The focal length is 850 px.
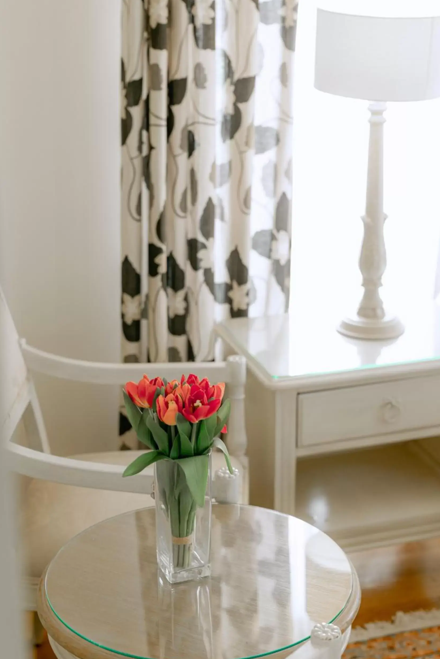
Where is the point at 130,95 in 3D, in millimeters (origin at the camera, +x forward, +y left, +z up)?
(2157, 226, 588)

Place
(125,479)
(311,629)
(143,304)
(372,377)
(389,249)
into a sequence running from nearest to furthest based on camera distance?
(311,629) < (125,479) < (372,377) < (143,304) < (389,249)

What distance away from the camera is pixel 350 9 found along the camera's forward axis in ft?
8.23

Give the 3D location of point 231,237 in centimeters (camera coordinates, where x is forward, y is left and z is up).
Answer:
(235, -3, 25)

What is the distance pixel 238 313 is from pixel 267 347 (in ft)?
1.13

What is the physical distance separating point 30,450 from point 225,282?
959 mm

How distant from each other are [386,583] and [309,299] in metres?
0.96

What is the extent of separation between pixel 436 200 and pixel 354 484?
114 centimetres

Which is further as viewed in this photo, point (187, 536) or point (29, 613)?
point (29, 613)

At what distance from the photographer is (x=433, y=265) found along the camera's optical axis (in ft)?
9.51

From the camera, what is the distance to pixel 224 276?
2.43m

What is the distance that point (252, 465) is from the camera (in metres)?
2.13

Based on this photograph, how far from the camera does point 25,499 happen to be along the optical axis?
1876 mm

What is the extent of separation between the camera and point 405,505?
83.5 inches

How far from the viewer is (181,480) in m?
1.28

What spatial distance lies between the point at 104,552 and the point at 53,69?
1.35 meters

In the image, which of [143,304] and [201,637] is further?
[143,304]

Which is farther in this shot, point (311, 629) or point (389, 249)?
point (389, 249)

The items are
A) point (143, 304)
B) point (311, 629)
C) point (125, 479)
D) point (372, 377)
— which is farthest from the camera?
point (143, 304)

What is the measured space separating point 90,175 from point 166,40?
1.42ft

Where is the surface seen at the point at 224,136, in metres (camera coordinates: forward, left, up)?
(2.31, -0.01, 0.52)

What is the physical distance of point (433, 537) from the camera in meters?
2.16

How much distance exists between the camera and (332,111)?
8.60 feet
